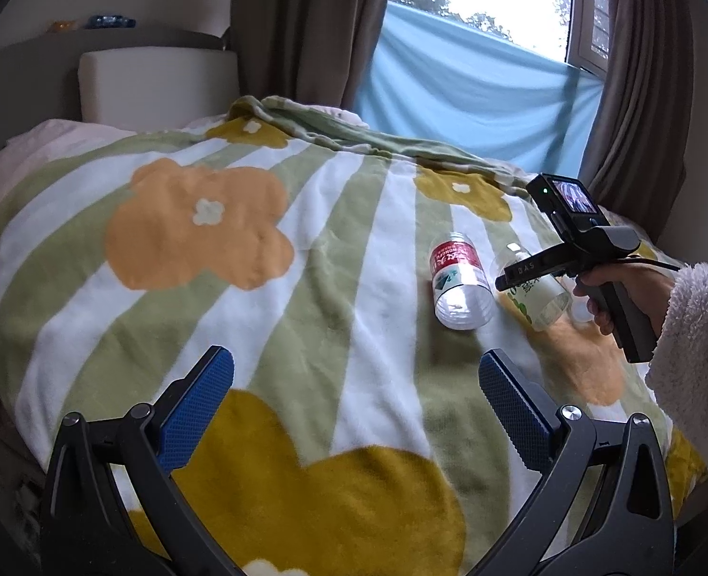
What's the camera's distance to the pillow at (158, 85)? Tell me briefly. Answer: 519 mm.
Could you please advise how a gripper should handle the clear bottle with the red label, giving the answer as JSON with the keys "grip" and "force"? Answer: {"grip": "close the jaws around the sides of the bottle", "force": "gentle, so that the thin clear wall isn't crushed"}
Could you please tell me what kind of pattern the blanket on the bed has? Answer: The blanket has stripes with large flower shapes over them.
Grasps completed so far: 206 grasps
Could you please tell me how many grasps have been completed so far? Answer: So far, 206 grasps have been completed.
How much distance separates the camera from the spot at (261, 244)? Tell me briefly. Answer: 360 mm from the camera.
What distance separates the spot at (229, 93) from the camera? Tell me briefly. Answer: The camera is 796 mm from the spot at (229, 93).
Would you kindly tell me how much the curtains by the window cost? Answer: I'm sorry, but the price of the curtains can't be told from the photo.
